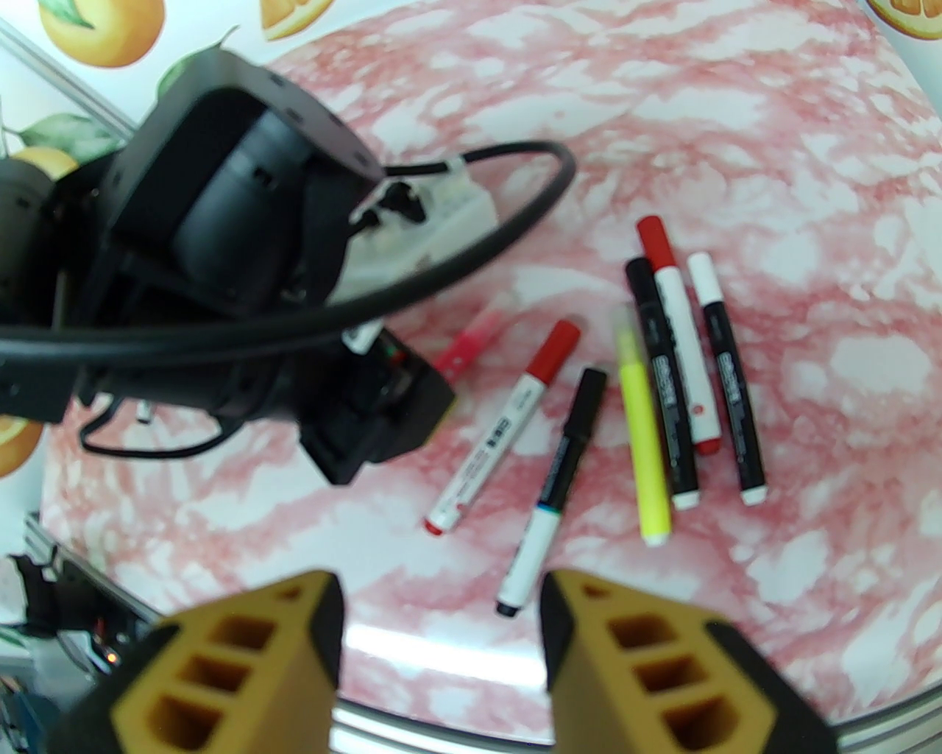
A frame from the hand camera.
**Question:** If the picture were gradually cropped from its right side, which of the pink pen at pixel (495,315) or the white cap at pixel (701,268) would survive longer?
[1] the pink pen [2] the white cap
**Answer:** [1]

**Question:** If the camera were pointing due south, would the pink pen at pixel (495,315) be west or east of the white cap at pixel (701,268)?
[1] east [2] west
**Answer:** [1]

